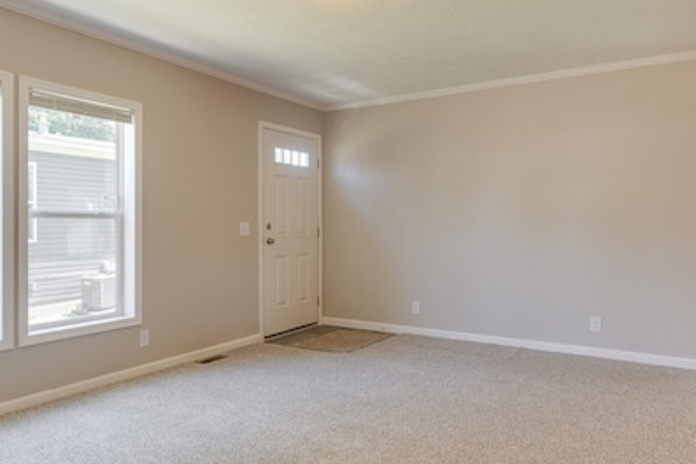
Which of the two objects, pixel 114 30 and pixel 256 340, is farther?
pixel 256 340

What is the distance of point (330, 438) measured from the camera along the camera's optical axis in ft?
9.42

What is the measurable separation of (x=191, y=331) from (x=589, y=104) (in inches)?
152

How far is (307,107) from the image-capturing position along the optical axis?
571cm

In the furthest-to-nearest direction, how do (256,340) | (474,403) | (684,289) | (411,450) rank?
(256,340) → (684,289) → (474,403) → (411,450)

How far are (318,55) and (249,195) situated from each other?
4.89 ft

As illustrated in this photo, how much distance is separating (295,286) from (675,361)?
3386 millimetres

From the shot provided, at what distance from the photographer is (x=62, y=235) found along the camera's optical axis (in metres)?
3.50

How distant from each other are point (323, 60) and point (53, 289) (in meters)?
2.61

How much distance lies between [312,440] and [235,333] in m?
2.19

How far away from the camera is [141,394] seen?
3.50m

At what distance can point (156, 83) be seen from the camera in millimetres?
4013

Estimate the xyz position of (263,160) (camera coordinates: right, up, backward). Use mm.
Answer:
(-822, 697, -5140)

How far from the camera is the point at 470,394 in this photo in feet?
11.9

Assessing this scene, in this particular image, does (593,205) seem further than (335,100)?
No

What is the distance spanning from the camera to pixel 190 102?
432cm

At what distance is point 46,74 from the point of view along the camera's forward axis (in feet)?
10.8

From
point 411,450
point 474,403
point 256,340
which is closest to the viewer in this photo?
point 411,450

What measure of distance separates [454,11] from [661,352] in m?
3.13

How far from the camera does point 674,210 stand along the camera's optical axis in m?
4.34

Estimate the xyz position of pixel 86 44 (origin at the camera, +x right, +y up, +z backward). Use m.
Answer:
(-1.78, 1.27, -3.52)

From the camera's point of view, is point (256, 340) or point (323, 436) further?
point (256, 340)

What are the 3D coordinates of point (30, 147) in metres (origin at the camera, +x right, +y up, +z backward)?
(-1.99, 0.53, -3.26)
